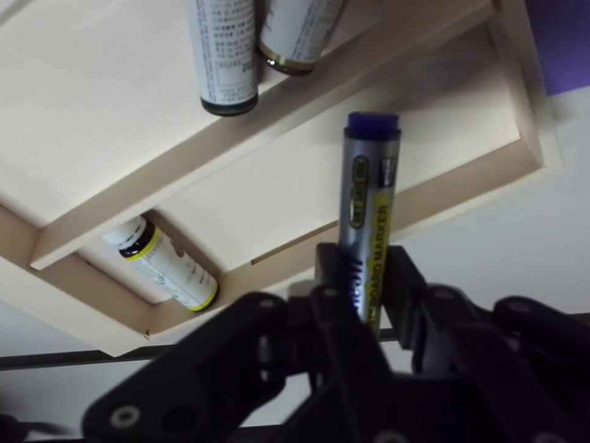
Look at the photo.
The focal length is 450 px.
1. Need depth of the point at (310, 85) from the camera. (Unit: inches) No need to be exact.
7 in.
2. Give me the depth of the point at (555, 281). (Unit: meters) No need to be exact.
Roughly 0.32 m from the viewpoint.
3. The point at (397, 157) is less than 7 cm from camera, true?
no
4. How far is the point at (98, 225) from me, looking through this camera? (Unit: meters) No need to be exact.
Somewhere near 0.21 m.
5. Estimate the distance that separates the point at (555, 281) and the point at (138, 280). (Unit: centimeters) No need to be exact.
About 28 cm.
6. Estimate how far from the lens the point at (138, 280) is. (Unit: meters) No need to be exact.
Somewhere near 0.28 m.
